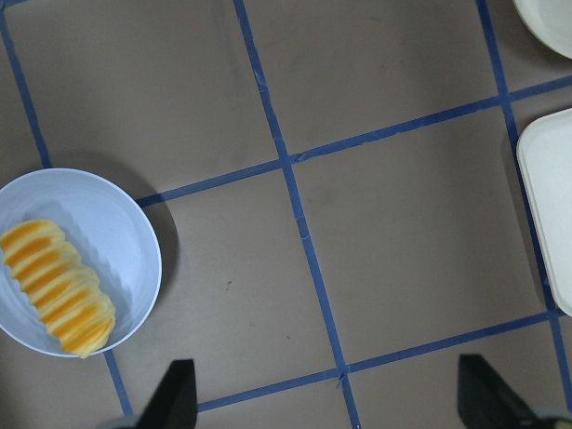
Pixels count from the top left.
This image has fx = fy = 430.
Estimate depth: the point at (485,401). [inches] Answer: approx. 4.8 in
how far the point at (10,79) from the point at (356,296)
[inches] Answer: approx. 17.2 in
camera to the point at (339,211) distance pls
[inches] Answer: approx. 18.3 in
